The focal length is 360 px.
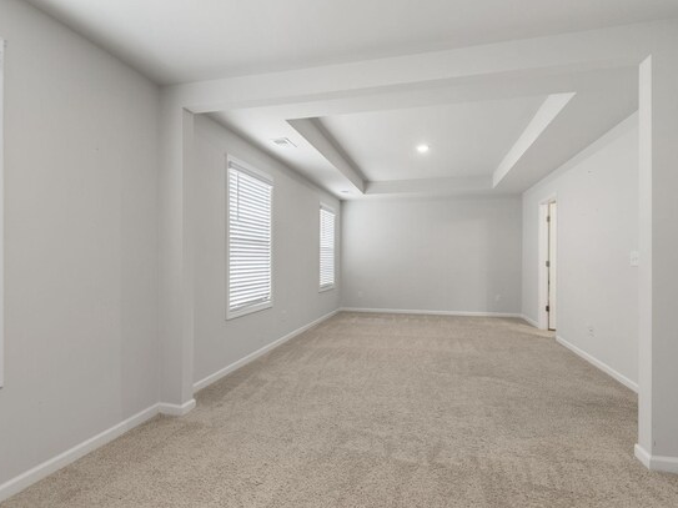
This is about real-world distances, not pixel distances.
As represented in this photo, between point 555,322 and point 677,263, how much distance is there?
4529mm

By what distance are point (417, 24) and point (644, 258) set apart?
1.97 metres

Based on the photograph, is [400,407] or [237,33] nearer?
[237,33]

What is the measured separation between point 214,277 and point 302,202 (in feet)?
8.84

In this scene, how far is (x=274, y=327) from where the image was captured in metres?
5.00

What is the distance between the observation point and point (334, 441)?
8.09 feet

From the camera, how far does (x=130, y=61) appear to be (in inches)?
104

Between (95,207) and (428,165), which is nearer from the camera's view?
(95,207)

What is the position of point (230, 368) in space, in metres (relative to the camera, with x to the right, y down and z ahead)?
(-1.15, 1.22, 3.90)

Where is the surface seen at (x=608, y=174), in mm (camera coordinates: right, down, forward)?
(2886, -853, 3819)

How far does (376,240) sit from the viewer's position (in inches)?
325

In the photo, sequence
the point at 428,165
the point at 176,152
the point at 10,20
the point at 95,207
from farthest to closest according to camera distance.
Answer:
1. the point at 428,165
2. the point at 176,152
3. the point at 95,207
4. the point at 10,20

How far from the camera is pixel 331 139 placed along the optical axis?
479 centimetres

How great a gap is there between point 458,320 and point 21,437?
6.59 meters

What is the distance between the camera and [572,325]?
478 centimetres

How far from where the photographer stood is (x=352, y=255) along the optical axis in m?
8.42

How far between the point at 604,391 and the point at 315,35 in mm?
3876

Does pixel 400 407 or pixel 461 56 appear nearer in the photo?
pixel 461 56

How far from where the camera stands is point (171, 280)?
2.93 metres

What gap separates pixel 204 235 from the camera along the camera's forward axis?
3.53m

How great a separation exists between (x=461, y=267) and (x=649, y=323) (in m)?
5.75

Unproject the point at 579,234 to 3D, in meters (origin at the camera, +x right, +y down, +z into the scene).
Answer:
(3.08, -0.25, 4.57)

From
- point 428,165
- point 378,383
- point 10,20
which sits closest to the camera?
point 10,20
